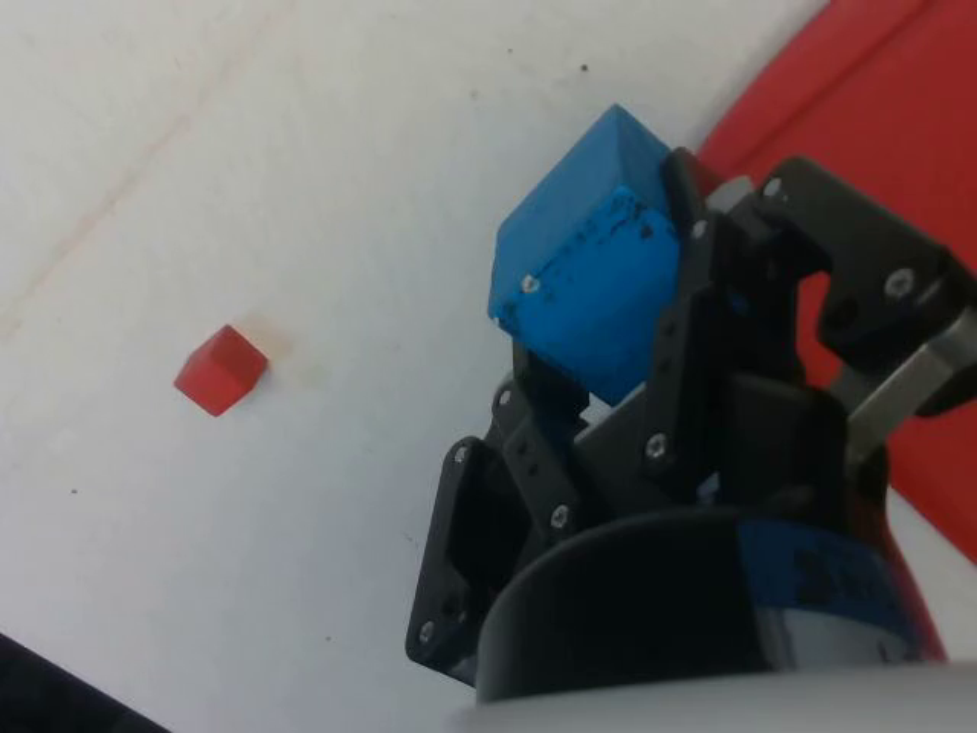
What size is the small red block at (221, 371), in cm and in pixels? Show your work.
Real span ~ 4.1 cm
Opposite edges: (195, 403), (247, 340)
Span in the image = sqrt((247 - 195)**2 + (403 - 340)**2) = 82 px
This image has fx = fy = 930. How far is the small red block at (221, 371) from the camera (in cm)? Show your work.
Distance = focal length * real span / span in the image = 930 * 4.1 / 82 = 46.5 cm
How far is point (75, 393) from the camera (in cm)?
51.8
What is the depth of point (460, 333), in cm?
46.8
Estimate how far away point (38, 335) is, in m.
0.497
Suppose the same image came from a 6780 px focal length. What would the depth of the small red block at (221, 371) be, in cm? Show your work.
Distance = focal length * real span / span in the image = 6780 * 4.1 / 82 = 339.0 cm
